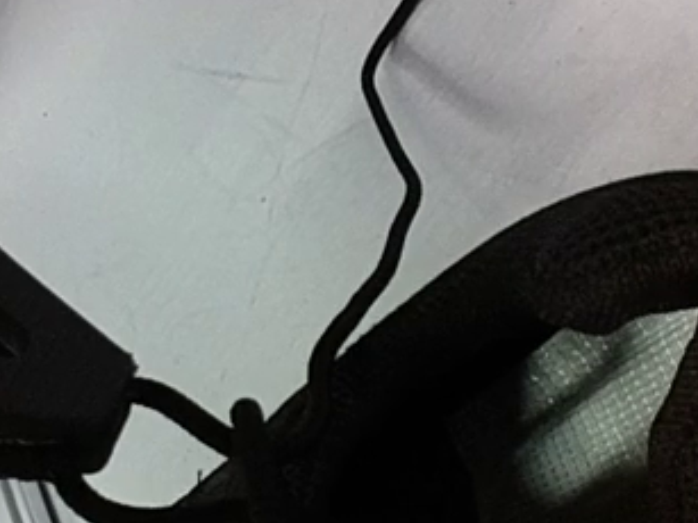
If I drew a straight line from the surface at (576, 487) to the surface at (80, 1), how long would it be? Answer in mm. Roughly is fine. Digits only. 358
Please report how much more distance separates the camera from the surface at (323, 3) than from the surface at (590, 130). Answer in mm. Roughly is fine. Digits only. 70
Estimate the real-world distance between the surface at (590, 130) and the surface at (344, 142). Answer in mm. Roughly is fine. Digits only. 86
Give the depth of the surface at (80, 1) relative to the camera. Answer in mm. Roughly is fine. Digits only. 388
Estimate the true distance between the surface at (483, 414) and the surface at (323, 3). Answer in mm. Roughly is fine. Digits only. 173
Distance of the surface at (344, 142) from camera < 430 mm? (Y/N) Y.
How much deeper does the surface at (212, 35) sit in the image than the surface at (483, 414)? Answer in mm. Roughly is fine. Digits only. 153
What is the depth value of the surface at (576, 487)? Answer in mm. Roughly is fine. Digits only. 143
